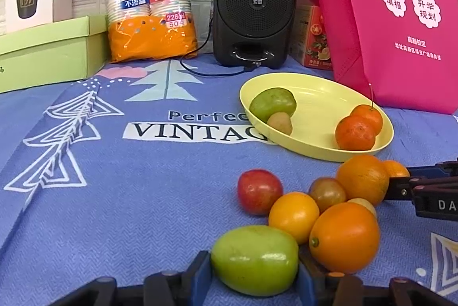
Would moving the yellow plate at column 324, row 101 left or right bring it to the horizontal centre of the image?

left

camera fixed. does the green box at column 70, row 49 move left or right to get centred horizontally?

right

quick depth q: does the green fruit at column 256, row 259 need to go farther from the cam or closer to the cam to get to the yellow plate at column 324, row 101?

farther

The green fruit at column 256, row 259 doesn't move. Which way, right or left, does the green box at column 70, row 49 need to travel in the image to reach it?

right

